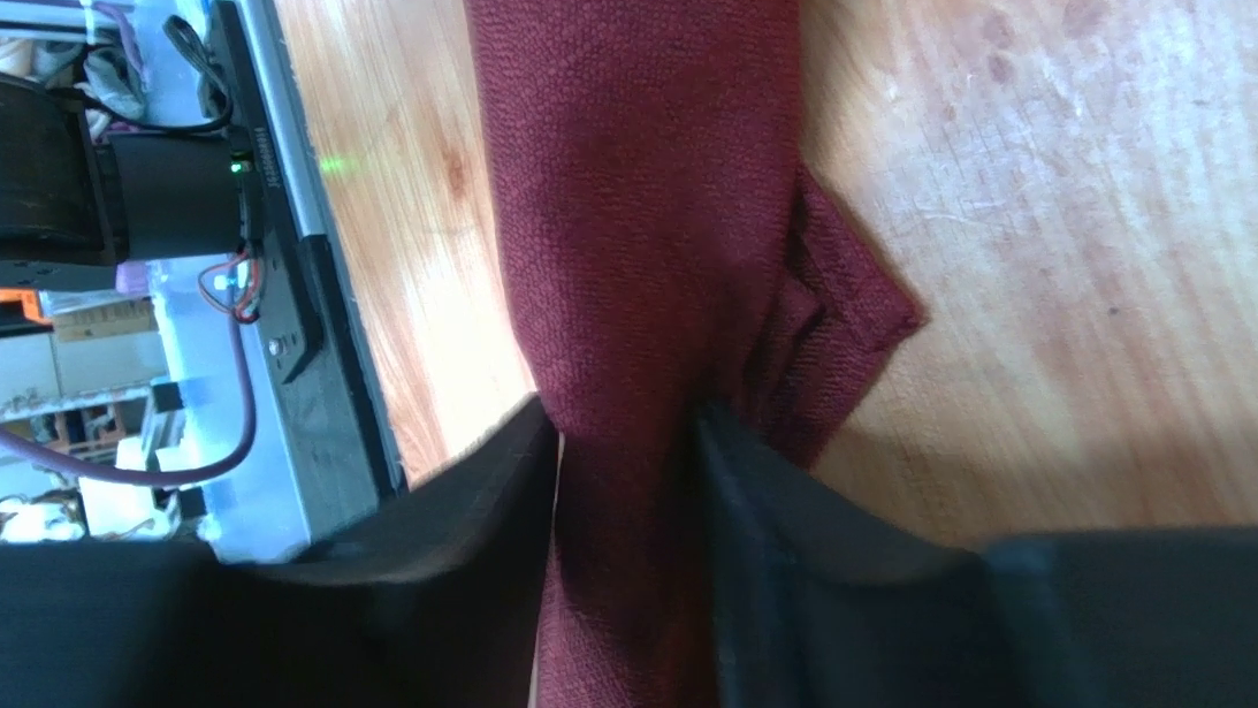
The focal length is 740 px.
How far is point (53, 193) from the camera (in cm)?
30.7
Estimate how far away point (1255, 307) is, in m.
0.083
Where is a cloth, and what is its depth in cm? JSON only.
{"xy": [637, 168], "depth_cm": 11.6}
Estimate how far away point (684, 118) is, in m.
0.116
